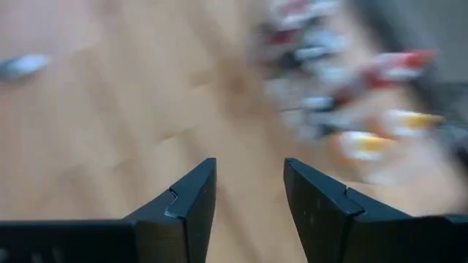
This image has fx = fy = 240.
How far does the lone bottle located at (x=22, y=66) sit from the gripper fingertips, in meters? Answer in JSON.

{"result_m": 0.334}

